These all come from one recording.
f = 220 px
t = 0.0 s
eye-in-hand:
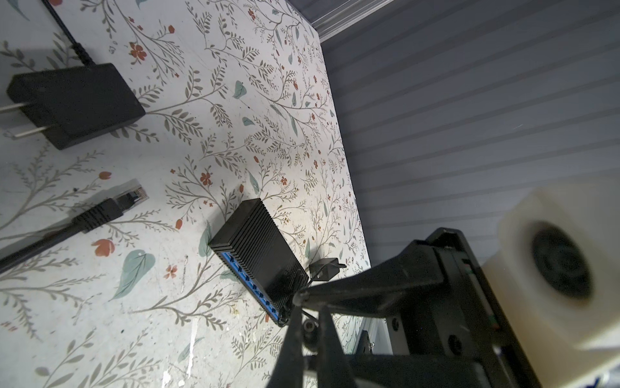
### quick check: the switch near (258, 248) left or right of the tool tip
left

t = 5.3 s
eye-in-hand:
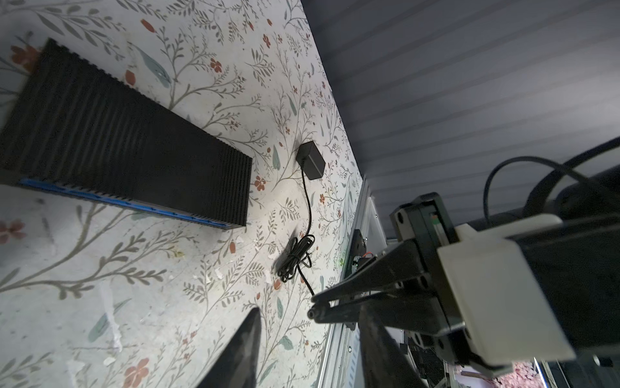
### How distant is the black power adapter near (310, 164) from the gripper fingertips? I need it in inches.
10.7

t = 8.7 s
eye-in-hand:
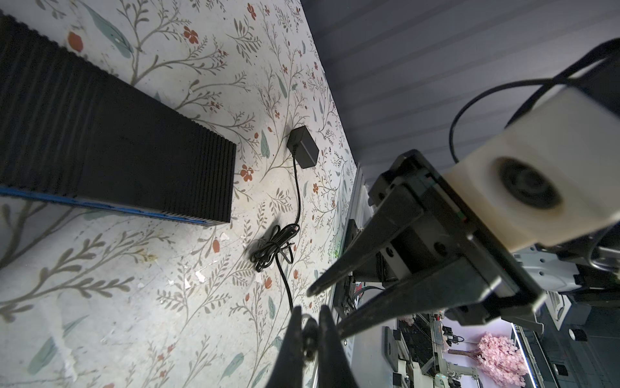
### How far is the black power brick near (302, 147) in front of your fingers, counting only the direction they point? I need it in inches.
9.8

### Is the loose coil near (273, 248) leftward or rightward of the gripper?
left

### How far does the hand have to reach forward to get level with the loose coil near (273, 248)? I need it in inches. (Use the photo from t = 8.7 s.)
5.3

